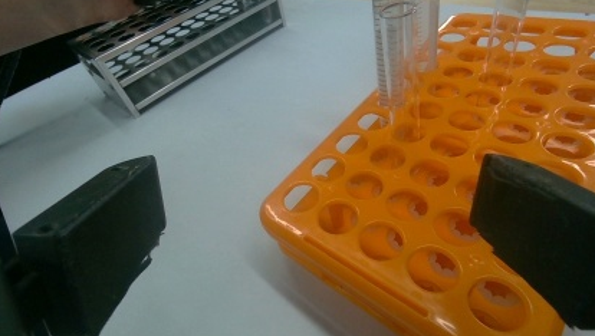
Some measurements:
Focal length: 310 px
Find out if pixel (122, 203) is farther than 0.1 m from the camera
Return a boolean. False
